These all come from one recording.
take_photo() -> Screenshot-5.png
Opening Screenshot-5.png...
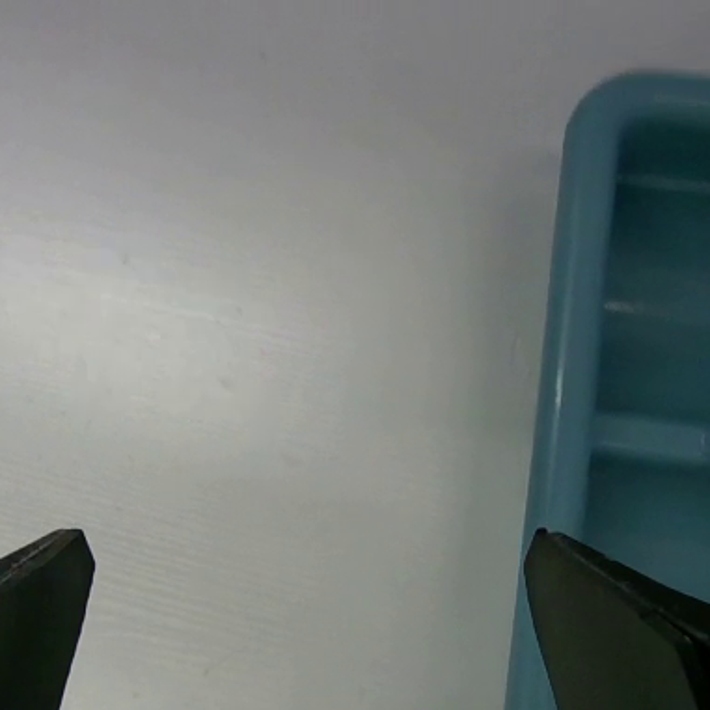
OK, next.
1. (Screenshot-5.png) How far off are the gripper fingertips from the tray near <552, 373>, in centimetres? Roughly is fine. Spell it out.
Sixteen centimetres.
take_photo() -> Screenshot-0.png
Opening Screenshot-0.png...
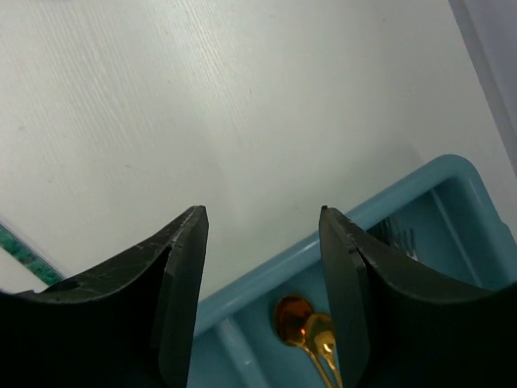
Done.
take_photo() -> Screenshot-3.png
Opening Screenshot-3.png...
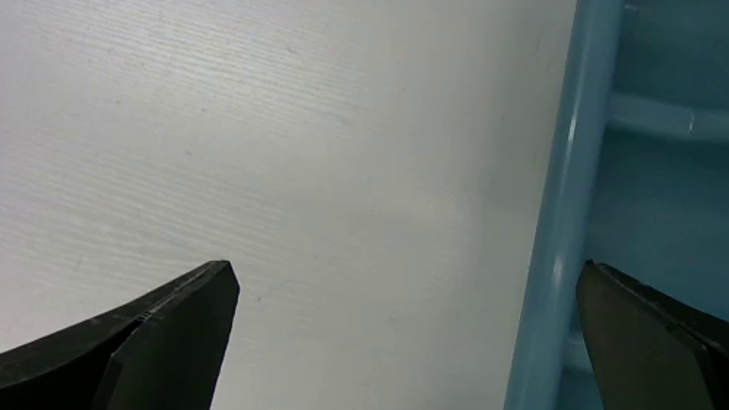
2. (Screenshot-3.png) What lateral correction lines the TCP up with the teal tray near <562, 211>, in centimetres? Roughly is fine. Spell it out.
Right six centimetres.
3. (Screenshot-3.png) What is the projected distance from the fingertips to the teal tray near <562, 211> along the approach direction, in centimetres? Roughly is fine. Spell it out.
Seven centimetres.
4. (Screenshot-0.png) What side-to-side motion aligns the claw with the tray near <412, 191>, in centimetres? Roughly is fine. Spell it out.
Right thirteen centimetres.
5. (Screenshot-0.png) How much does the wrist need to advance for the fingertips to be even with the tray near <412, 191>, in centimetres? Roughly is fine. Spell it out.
Eleven centimetres.
